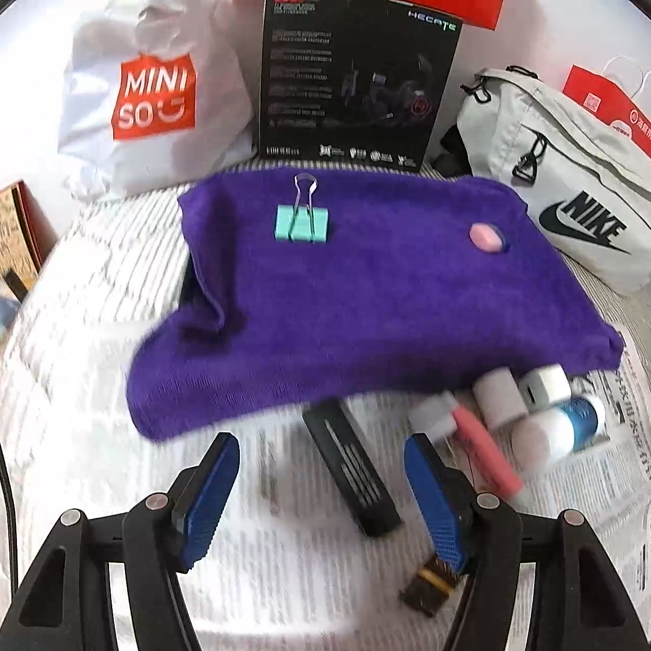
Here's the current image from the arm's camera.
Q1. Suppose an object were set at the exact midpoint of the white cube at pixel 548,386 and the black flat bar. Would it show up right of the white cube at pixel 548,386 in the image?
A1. no

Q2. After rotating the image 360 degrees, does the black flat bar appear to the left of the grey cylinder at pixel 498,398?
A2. yes

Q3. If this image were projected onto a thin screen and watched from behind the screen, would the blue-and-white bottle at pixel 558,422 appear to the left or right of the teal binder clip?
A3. left

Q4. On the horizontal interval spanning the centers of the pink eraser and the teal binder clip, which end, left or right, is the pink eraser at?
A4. right

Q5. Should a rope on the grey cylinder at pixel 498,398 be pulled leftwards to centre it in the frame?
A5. yes

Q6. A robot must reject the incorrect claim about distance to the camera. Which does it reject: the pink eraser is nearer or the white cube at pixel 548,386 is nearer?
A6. the pink eraser is nearer

